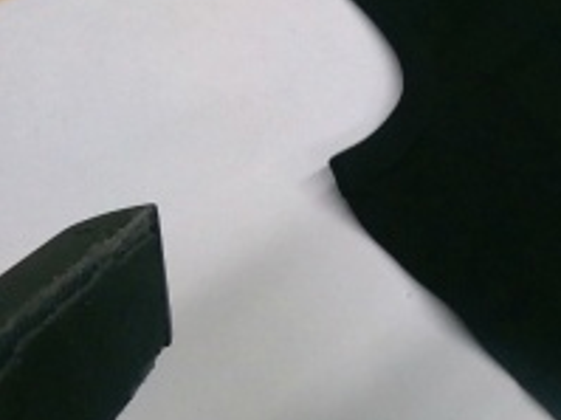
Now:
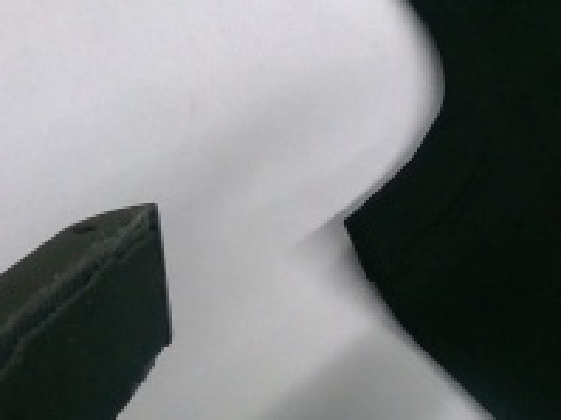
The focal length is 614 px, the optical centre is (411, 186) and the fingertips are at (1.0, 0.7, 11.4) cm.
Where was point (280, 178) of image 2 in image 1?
[291, 141]
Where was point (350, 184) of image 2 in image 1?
[335, 144]
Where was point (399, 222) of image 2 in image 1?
[364, 166]
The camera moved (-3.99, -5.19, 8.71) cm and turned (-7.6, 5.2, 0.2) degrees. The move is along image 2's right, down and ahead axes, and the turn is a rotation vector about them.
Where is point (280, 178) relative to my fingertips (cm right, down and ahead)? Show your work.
In image 1: (291, 141)
Lens distortion: small
Without the rotation = (291, 141) rotated by (7.6, -5.2, -0.2) degrees = (229, 56)
Parallax in y = 56 - 178 = -122 px
Pixels from centre = 56 - 186 = -130 px
Depth = (focal length × move down - pixels from centre × move ahead) / parallax = (614 × (-5.19) - (-130) × 8.71) / (-122) = (-3186.66 - (-1132.3)) / (-122) = -2054.36 / (-122) = 16.8 cm
Right of the camera = (x - centre x) × depth / focal length = (280 - 411) × 16.8 / 614 = -3.6 cm
Down from the camera = (y - centre y) × depth / focal length = (178 - 186) × 16.8 / 614 = -0.2 cm
Offset = (right, down, depth) - fingertips = (-3.6, -0.2, 16.8) - (1.0, 0.7, 11.4) = (-4.6, -0.9, 5.4) cm
Is that point where the fingertips would close? no
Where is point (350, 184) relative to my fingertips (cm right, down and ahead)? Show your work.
In image 1: (335, 144)
Lens distortion: small
Without the rotation = (335, 144) rotated by (7.6, -5.2, -0.2) degrees = (275, 60)
Parallax in y = 60 - 184 = -124 px
Pixels from centre = 60 - 186 = -126 px
Depth = (focal length × move down - pixels from centre × move ahead) / parallax = (614 × (-5.19) - (-126) × 8.71) / (-124) = (-3186.66 - (-1097.46)) / (-124) = -2089.2 / (-124) = 16.8 cm
Right of the camera = (x - centre x) × depth / focal length = (350 - 411) × 16.8 / 614 = -1.7 cm
Down from the camera = (y - centre y) × depth / focal length = (184 - 186) × 16.8 / 614 = -0.1 cm
Offset = (right, down, depth) - fingertips = (-1.7, -0.1, 16.8) - (1.0, 0.7, 11.4) = (-2.7, -0.8, 5.4) cm
Is that point where the fingertips would close? no
